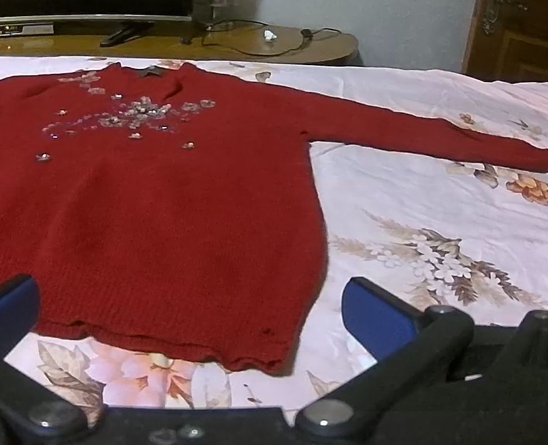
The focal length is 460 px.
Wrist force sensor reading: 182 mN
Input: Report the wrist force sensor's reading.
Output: 182 mN
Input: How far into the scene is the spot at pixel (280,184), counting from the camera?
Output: 456 mm
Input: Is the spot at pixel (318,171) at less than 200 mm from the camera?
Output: no
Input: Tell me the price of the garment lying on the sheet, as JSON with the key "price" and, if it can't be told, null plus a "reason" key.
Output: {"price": null, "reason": "The price can't be told from the photo."}
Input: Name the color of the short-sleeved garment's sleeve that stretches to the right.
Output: It's a long sleeve, and it's red.
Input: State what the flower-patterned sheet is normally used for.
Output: It is normally used to cover a bed or mattress.
